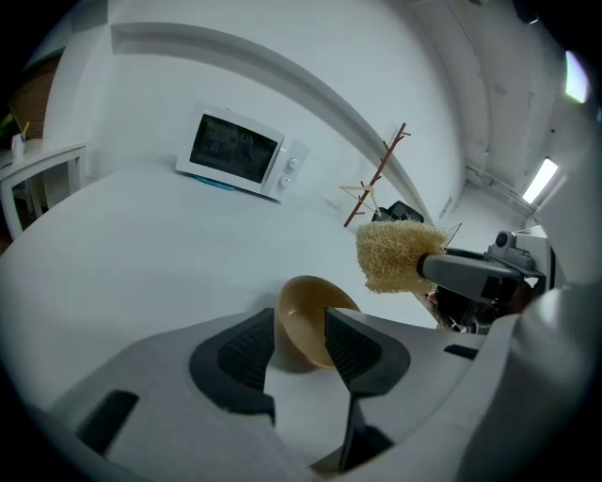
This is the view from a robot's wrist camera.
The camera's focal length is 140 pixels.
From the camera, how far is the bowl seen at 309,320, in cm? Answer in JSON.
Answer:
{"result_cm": 18.1}
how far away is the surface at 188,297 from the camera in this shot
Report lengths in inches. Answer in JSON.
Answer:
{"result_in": 5.2}
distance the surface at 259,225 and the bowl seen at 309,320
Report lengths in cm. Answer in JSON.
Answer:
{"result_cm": 25.6}
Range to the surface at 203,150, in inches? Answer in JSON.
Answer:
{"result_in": 14.3}
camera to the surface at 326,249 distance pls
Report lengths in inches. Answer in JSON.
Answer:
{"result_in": 16.5}
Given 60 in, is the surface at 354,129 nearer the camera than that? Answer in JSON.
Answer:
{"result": true}
